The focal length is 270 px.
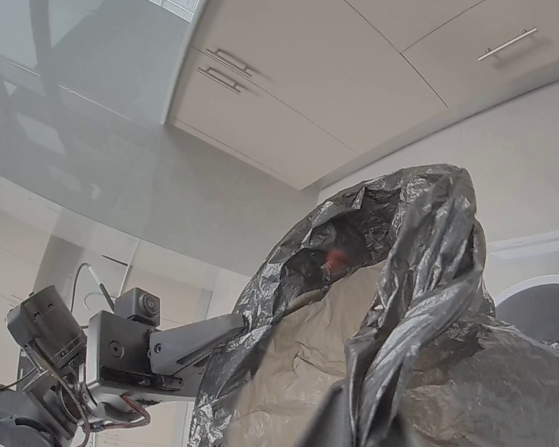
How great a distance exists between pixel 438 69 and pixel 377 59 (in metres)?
0.156

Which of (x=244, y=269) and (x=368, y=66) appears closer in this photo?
(x=368, y=66)

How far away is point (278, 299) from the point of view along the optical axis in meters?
0.167

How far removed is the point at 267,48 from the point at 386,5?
0.323 meters

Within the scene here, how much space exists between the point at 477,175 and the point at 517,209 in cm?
16.4

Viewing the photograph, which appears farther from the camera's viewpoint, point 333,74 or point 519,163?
point 333,74

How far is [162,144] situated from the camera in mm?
1036

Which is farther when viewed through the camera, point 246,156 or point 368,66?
point 246,156

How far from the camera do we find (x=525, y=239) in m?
0.408

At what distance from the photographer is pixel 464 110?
0.651 metres

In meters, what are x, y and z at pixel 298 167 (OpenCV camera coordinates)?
(0.074, -0.232, 1.125)

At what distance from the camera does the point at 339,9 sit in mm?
503

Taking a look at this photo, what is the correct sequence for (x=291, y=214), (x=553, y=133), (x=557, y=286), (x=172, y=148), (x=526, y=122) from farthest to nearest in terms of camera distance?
1. (x=291, y=214)
2. (x=172, y=148)
3. (x=526, y=122)
4. (x=553, y=133)
5. (x=557, y=286)

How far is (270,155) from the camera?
109.7 cm

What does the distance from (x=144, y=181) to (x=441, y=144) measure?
3.401ft

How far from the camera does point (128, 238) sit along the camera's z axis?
38.37 inches

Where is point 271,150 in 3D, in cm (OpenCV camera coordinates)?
(-3.7, -28.6, 106.4)

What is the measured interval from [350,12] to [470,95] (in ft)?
1.235

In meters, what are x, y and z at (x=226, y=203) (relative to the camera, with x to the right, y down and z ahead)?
(-0.214, -0.081, 1.118)

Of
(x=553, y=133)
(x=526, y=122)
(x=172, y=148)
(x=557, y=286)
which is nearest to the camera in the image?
(x=557, y=286)

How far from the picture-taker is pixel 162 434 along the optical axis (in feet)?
6.151

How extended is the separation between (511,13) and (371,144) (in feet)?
1.906

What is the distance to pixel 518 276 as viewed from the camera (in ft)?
1.306
